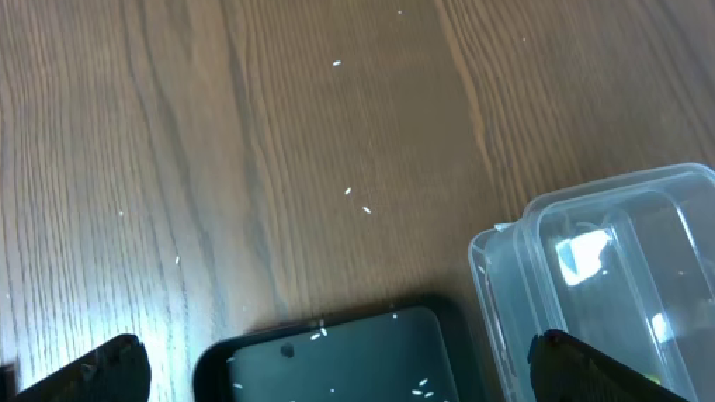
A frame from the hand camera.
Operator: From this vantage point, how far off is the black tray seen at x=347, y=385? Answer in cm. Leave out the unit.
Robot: 33.0
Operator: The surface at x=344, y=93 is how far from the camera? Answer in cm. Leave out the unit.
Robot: 37.9
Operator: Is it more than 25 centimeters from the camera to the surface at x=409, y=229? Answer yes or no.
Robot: Yes.
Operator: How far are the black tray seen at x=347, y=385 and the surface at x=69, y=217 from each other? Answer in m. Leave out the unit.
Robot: 0.242
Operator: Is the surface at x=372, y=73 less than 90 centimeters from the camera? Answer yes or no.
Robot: Yes.
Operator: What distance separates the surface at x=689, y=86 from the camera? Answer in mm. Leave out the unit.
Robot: 419
